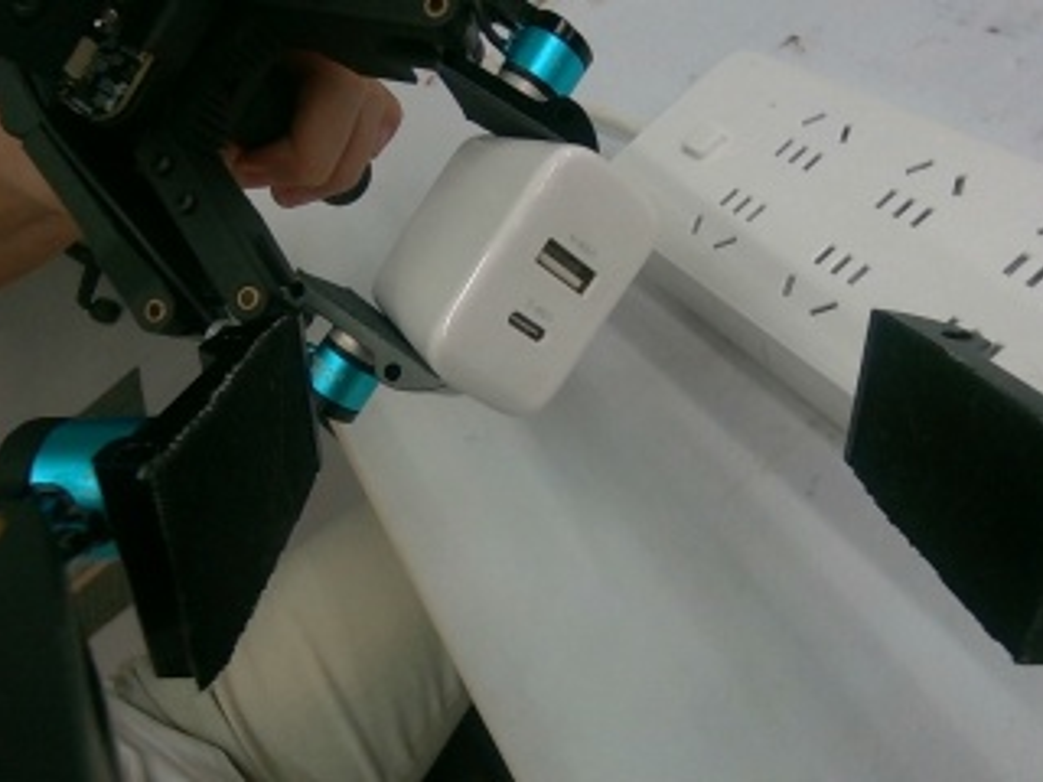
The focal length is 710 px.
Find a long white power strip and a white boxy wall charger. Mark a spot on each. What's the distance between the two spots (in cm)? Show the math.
Long white power strip: at (842, 210), depth ≈ 21.5 cm
White boxy wall charger: at (526, 242), depth ≈ 12.5 cm
Difference across the image ≈ 10.1 cm
Depth difference = 21.5 − 12.5 = 9.0 cm
Distance = √(difference across the image² + depth difference²) = √(10.1² + 9.0²) = 13.5 cm
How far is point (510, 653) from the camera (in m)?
0.230
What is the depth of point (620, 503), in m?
0.236
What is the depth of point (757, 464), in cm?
22.2
